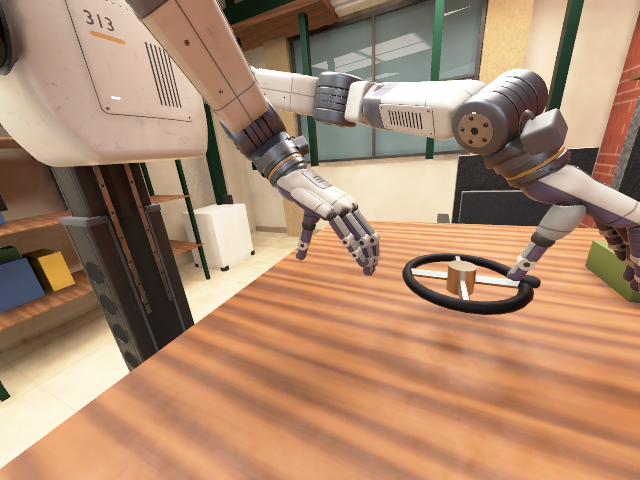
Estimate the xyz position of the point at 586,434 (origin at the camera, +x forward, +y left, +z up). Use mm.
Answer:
(229, -252, -184)

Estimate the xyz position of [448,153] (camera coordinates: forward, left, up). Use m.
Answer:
(2.295, -1.220, 0.821)

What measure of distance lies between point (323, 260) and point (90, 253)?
0.536m

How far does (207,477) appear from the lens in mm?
220

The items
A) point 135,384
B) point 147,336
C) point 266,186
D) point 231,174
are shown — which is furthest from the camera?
point 266,186

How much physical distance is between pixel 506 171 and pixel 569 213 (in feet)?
0.247

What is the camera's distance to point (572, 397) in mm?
262

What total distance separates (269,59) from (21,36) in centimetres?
286.3

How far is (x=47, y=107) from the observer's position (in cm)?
32.7

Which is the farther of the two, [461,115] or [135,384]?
[135,384]

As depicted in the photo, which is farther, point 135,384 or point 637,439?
point 135,384

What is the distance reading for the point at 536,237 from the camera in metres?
0.288

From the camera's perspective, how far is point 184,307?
2.379 ft

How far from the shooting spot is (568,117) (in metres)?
1.928

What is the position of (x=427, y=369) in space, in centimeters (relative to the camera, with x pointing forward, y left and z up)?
(30.8, -13.7, -16.5)

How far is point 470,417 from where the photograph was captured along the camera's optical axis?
25.1 cm

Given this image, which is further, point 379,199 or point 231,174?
point 231,174

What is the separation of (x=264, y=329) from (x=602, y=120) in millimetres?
2897

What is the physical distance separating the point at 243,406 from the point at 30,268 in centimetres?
186.5

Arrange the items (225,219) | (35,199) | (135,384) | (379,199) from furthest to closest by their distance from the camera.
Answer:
(379,199), (225,219), (35,199), (135,384)

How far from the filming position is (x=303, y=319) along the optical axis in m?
0.422

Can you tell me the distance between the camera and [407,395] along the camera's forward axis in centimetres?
27.8

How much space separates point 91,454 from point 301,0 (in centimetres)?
281.9
